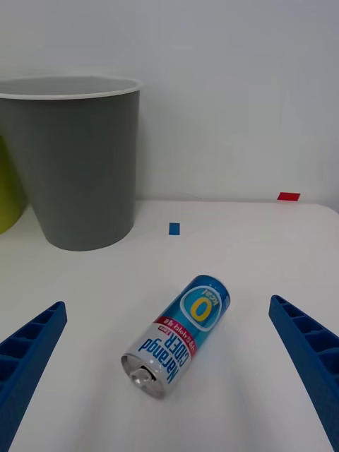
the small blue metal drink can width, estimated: 5cm
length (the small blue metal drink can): 14cm
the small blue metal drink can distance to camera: 26cm
